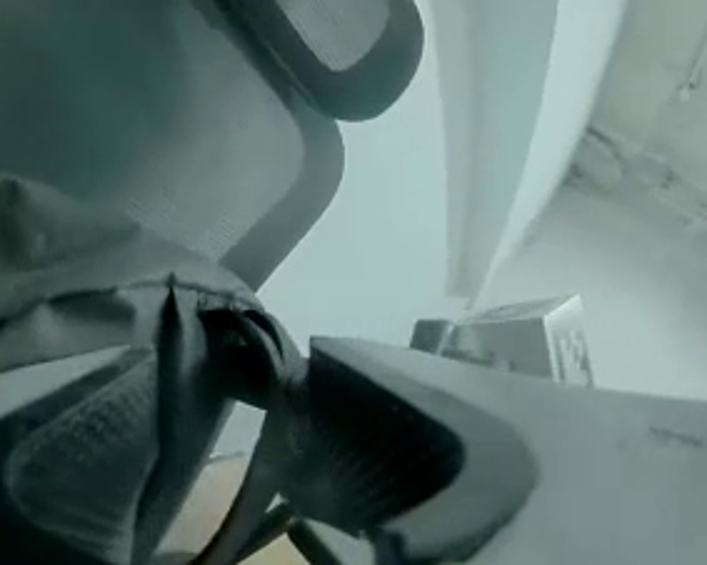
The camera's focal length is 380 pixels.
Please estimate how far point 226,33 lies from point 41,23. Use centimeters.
approx 14.2 centimeters

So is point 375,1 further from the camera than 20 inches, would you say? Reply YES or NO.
NO

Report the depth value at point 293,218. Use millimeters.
It's about 416 millimeters away.

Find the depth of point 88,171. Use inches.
Around 8.0 inches.

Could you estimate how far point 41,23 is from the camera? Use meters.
Depth: 0.123 meters.

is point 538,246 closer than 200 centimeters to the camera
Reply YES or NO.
NO

